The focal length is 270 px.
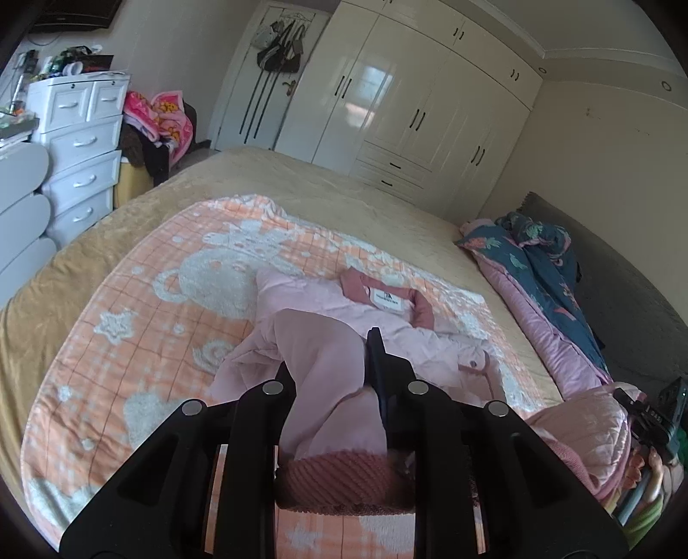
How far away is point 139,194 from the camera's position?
46.35 inches

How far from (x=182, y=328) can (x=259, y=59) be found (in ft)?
10.584

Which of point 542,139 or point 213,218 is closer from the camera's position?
point 213,218

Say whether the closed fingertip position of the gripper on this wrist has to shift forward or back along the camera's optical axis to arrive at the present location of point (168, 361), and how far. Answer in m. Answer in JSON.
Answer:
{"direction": "forward", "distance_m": 0.153}

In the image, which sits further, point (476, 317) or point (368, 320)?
point (476, 317)

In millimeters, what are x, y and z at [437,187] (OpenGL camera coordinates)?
(1023, 944, -2678)

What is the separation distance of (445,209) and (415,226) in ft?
5.587

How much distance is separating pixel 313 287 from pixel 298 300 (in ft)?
0.169

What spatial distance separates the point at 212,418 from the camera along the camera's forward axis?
67mm

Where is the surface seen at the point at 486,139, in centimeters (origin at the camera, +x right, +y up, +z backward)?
(157.4, 147.9, -235.3)

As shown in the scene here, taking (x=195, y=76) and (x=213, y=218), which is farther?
(x=195, y=76)

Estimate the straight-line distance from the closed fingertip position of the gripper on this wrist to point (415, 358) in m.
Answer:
0.319

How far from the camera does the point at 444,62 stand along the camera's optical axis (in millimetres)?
1900

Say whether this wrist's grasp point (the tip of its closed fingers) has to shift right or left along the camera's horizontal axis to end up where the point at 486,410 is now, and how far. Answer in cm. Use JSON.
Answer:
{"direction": "right", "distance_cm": 4.5}

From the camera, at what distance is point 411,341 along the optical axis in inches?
17.02

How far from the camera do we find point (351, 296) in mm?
528

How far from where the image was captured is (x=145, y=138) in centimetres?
103.3

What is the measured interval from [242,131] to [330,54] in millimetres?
1445

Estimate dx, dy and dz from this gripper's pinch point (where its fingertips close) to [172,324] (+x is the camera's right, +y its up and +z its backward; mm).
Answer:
(-258, -42, -202)

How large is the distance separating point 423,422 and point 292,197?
988mm

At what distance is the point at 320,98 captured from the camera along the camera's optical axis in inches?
84.27

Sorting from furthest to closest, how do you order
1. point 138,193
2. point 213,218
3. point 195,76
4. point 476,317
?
point 195,76 → point 138,193 → point 476,317 → point 213,218

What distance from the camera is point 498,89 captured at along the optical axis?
2011 millimetres

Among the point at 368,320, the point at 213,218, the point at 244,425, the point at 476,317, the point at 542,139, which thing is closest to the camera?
the point at 244,425

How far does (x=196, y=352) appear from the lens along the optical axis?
31.9 cm

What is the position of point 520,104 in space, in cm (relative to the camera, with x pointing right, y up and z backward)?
(204.7, 196.3, -207.8)

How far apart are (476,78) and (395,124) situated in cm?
111.3
